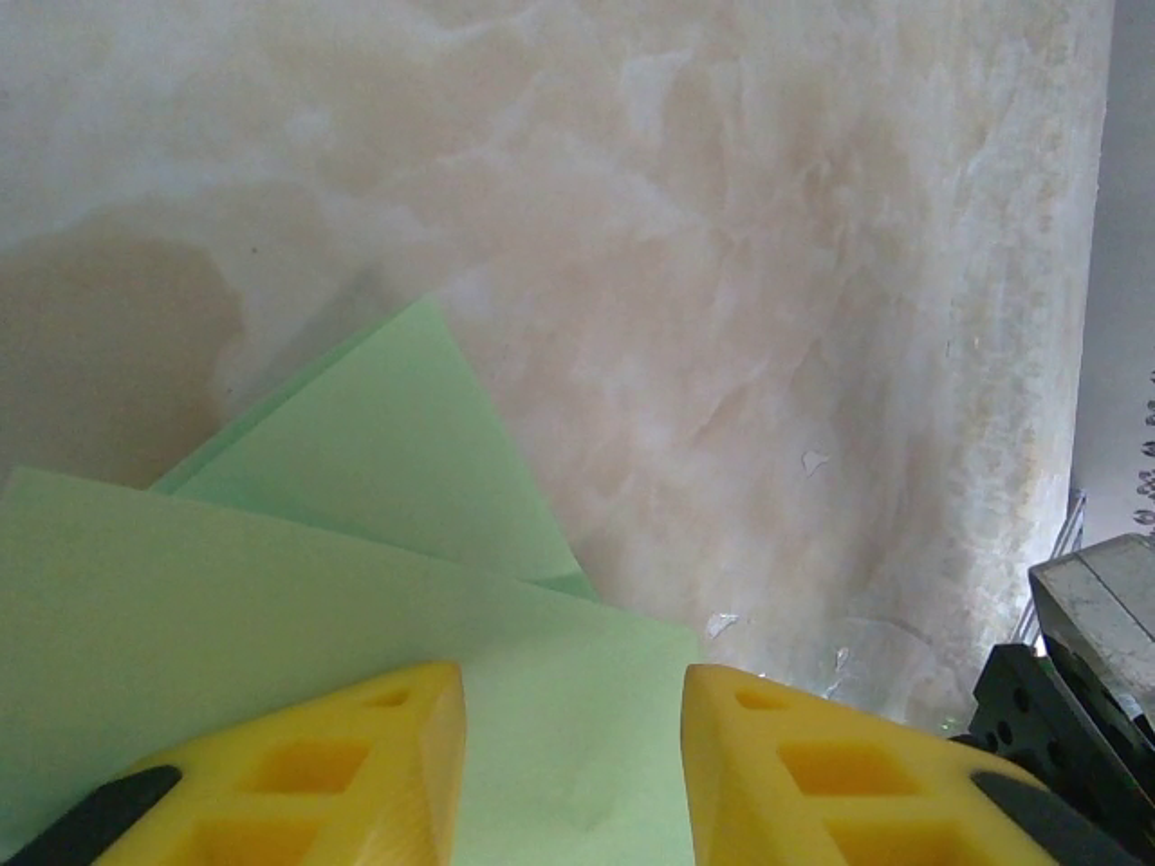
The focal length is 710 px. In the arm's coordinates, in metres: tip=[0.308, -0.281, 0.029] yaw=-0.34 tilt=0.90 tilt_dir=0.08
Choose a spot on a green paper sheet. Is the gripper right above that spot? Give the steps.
Green paper sheet: pixel (166, 621)
Spot straight below the gripper: (512, 672)
Error right in the picture ≈ -0.044 m
Error up in the picture ≈ 0.020 m
Picture right, in the arm's axes = (cos(yaw), sin(yaw)) = (cos(-0.34), sin(-0.34)) = (0.943, -0.333)
Picture up, in the arm's axes = (-sin(yaw), cos(yaw)) = (0.333, 0.943)
Move = error right · picture right + error up · picture up = -0.044 · (0.943, -0.333) + 0.020 · (0.333, 0.943) = (-0.035, 0.034) m
New position = tip + move = (0.308, -0.281) + (-0.035, 0.034) = (0.273, -0.247) m
Distance to move = √((-0.035)² + 0.034²) = 0.049 m
Lined up (within 0.02 m)? 0.049 ≥ 0.02, so no
